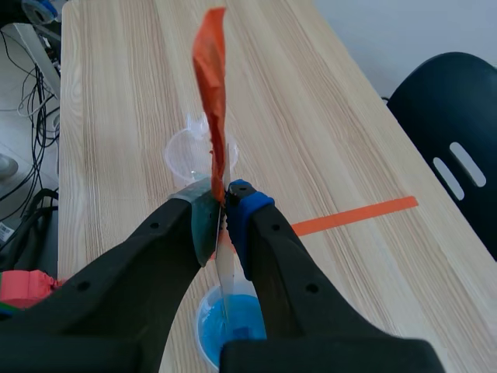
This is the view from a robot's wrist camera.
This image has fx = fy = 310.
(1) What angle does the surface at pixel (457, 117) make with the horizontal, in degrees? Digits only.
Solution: 74
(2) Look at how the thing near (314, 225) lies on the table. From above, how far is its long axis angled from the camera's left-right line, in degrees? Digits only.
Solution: 16
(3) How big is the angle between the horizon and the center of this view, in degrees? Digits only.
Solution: 60
